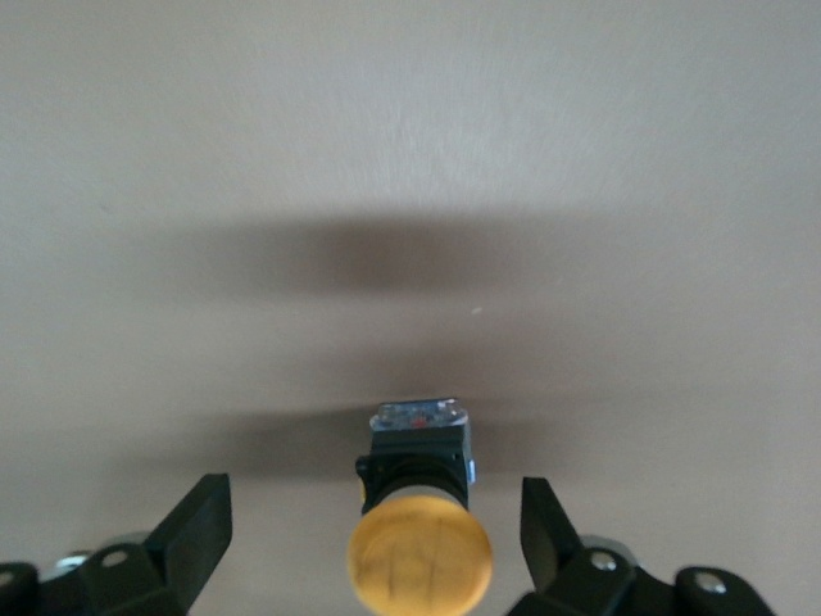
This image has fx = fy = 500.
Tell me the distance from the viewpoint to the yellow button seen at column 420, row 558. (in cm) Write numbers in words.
Thirteen centimetres
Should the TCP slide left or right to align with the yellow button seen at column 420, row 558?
Right
